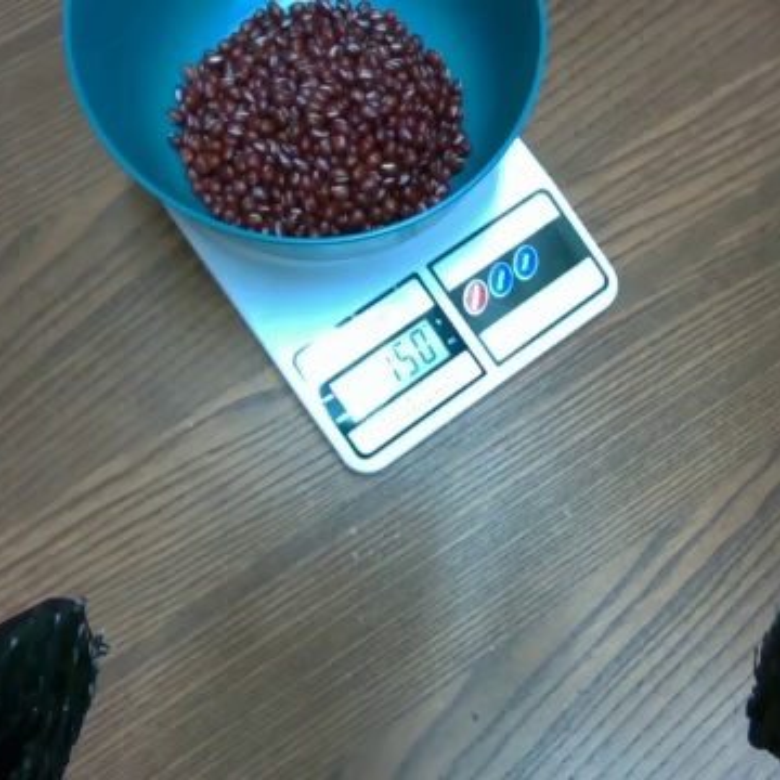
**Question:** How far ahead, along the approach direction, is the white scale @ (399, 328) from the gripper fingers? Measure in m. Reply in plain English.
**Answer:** Approximately 0.222 m.

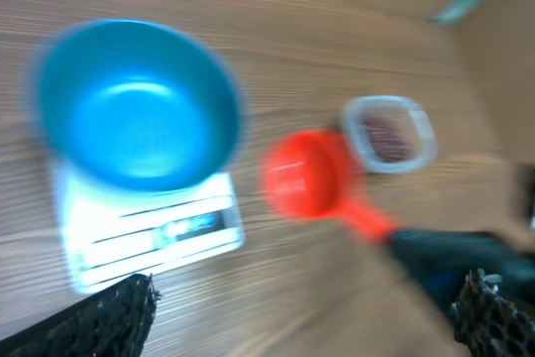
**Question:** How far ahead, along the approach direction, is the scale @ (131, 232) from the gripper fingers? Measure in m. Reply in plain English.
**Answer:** Approximately 0.184 m.

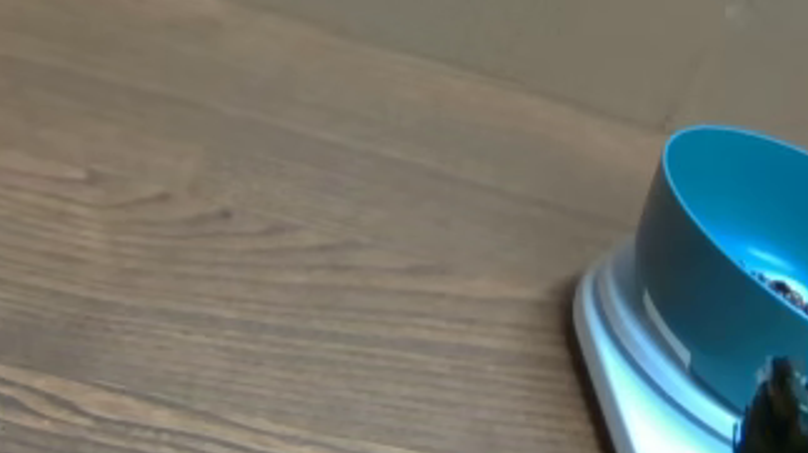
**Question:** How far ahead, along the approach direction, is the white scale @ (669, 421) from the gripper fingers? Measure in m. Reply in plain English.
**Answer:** Approximately 0.175 m.

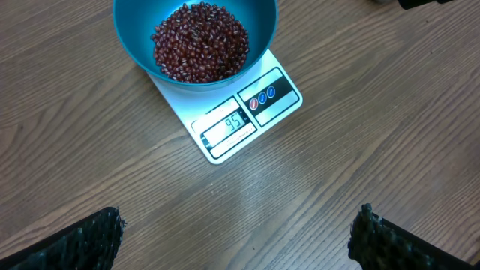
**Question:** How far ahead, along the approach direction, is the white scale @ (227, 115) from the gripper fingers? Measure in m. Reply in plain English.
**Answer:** Approximately 0.224 m.

